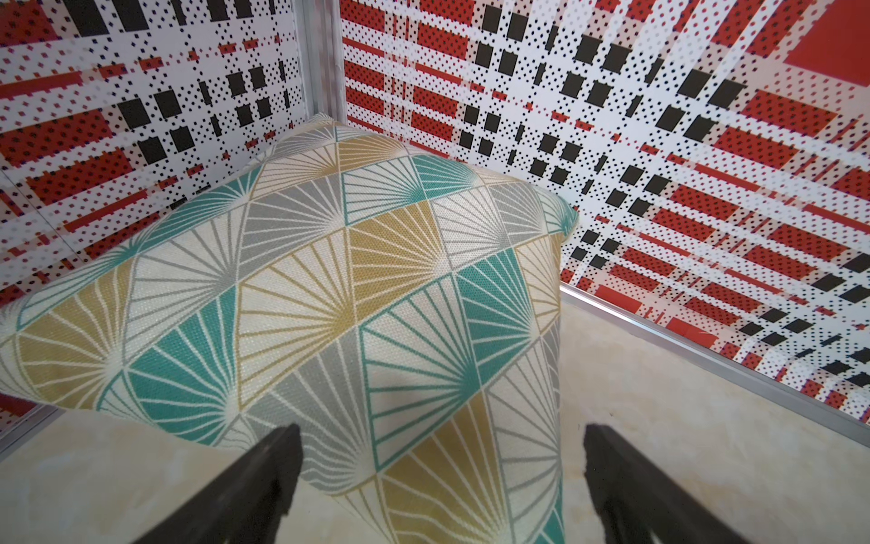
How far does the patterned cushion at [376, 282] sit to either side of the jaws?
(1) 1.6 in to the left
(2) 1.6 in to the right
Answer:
(1) 1.6 in to the left
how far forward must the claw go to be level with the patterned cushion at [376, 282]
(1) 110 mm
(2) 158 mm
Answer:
(1) 110 mm
